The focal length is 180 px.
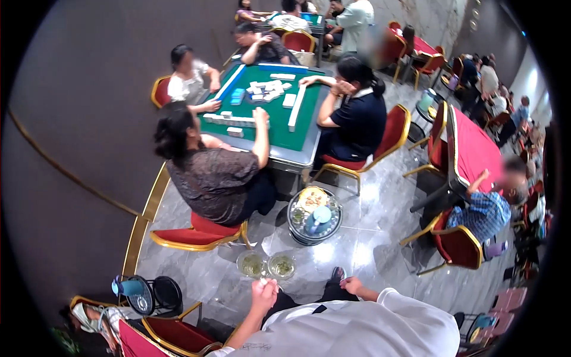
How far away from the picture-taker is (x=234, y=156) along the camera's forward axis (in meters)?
0.808

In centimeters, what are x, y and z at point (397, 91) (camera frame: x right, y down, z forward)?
(170.1, -110.1, 205.7)

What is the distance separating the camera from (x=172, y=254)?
1354mm

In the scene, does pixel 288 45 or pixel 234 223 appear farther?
pixel 288 45

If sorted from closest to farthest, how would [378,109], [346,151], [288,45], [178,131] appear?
[178,131] < [378,109] < [346,151] < [288,45]

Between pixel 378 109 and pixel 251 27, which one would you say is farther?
pixel 251 27

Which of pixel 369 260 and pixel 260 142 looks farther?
pixel 369 260

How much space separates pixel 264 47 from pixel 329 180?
1340 mm

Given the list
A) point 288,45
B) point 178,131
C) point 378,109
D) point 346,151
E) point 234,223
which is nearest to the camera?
point 178,131

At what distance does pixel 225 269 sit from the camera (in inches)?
50.73

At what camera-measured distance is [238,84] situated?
129.7 centimetres

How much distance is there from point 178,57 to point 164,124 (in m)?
0.837

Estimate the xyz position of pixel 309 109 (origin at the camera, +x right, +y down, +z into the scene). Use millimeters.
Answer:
(191, -365, 1089)

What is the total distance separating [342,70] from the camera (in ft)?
2.564

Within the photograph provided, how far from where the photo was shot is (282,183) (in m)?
1.631

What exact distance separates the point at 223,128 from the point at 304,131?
51.4 cm

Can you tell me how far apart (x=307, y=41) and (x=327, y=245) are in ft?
6.516

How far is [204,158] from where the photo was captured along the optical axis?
741 mm

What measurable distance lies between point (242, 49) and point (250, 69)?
534 millimetres

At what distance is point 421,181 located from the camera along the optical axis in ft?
4.788

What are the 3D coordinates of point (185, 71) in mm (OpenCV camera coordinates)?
(-742, -763, 1160)

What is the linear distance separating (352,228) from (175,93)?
1808mm

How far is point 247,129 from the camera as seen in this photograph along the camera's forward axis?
1.072 meters
